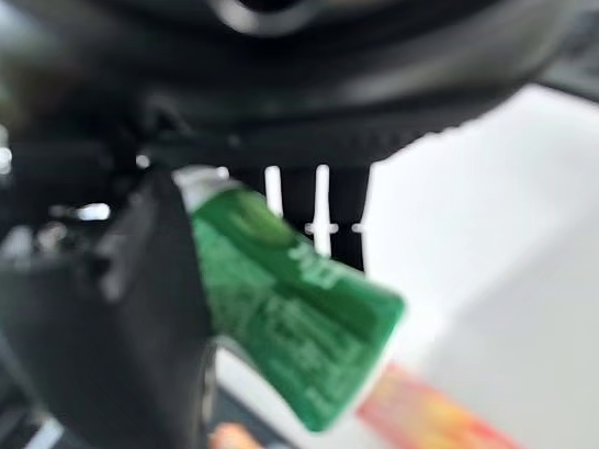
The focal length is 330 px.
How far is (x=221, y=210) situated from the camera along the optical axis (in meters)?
0.10

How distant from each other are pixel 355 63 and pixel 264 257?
0.06m

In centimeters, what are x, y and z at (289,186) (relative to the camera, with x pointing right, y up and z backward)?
(-0.4, 1.5, -13.4)

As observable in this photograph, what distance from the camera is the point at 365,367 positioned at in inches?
3.15

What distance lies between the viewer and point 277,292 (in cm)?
8.9

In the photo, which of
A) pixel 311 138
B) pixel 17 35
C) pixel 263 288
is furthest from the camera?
pixel 263 288

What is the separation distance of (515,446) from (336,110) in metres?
0.28

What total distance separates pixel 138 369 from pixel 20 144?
3.9cm

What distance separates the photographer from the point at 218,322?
88mm

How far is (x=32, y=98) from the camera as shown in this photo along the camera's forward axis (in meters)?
0.05

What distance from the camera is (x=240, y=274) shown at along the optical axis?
0.09 m

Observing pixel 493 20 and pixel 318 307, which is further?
pixel 318 307

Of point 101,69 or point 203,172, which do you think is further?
point 203,172

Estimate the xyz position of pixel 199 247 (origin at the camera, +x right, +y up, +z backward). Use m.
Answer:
(-0.028, -0.007, -0.092)

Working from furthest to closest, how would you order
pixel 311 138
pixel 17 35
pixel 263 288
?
1. pixel 263 288
2. pixel 311 138
3. pixel 17 35

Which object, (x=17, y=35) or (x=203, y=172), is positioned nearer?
(x=17, y=35)

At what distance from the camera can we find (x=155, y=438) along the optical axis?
0.06 m

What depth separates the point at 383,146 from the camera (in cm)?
6.9

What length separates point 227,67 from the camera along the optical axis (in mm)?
46

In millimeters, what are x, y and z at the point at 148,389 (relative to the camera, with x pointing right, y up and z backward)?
(-27, -29, -57)

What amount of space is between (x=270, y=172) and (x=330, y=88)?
0.900ft

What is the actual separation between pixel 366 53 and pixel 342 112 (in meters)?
0.01

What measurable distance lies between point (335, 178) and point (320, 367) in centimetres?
6.1
